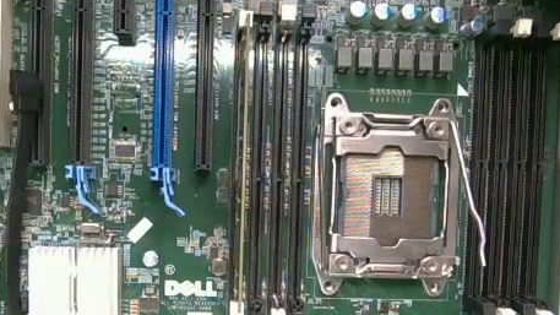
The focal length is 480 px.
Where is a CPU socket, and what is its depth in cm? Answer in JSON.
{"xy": [385, 169], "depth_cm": 24.8}
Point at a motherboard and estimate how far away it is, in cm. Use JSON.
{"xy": [278, 108], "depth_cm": 24.6}
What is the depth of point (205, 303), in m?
0.25
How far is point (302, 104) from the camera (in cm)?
24.6
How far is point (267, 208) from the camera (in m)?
0.25
